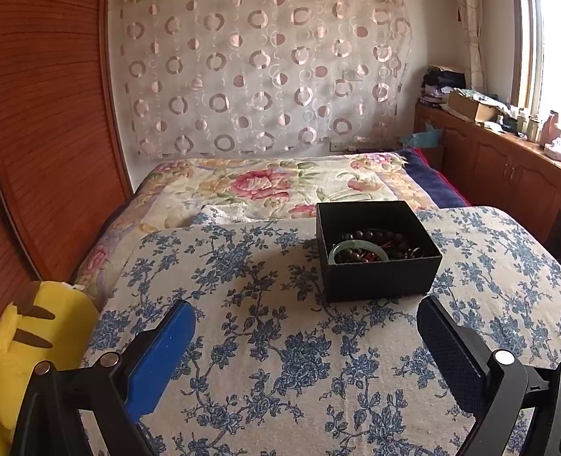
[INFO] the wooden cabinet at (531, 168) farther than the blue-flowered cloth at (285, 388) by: 73.1 cm
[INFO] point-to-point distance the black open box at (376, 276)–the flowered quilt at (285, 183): 99.5 cm
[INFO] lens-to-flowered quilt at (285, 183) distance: 123.2 cm
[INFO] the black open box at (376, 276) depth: 27.2 cm
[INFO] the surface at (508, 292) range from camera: 26.3 cm
